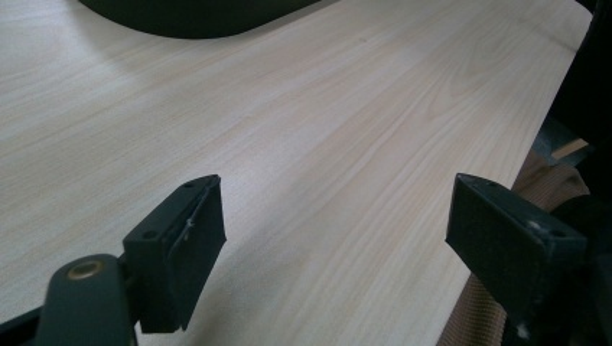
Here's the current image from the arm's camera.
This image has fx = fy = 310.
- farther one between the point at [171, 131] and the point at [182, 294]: The point at [171, 131].
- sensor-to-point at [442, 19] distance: 30.5 cm.
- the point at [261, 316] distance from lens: 13.1 cm.
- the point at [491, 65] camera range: 28.8 cm.
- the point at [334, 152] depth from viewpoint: 18.5 cm.
